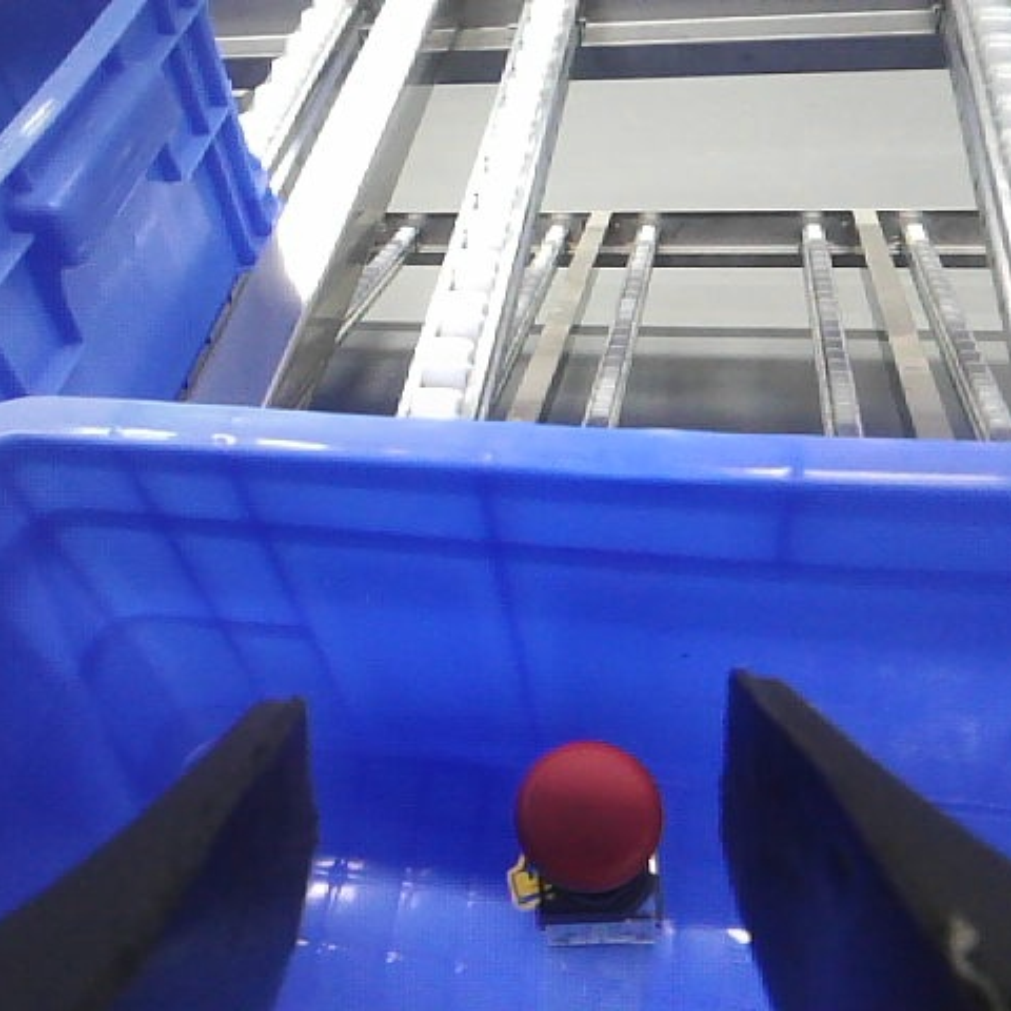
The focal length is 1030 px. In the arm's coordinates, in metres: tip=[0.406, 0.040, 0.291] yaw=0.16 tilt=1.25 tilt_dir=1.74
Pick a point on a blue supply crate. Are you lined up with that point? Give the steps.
Blue supply crate: at (49, 201)
Spot straight below the gripper: below the image
Error right in the image ≈ -0.165 m
Error up in the image ≈ 0.285 m
Image right, in the arm's axes = (cos(yaw), sin(yaw)) = (cos(0.16), sin(0.16)) = (0.987, 0.159)
Image up, in the arm's axes = (-sin(yaw), cos(yaw)) = (-0.159, 0.987)
Move = error right × image right + error up × image up = -0.165 × (0.987, 0.159) + 0.285 × (-0.159, 0.987) = (-0.208, 0.255) m
New position = tip + move = (0.406, 0.040) + (-0.208, 0.255) = (0.198, 0.295) m
Length of the move = √((-0.208)² + 0.255²) = 0.329 m
Lined up (within 0.02 m)? 0.329 ≥ 0.02, so no
